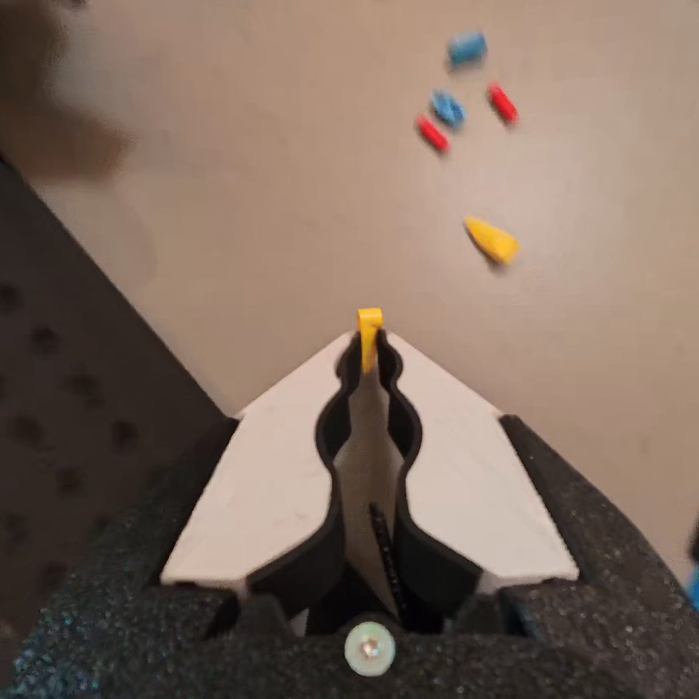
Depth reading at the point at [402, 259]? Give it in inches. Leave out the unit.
6.9
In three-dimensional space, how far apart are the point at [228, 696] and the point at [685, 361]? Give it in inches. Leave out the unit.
7.5
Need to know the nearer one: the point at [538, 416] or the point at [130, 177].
point at [538, 416]
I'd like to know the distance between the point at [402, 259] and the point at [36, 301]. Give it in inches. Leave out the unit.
5.3
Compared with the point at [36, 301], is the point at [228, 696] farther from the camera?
Nope.
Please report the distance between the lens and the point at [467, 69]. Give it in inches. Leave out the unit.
7.2
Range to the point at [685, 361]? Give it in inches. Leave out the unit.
6.3
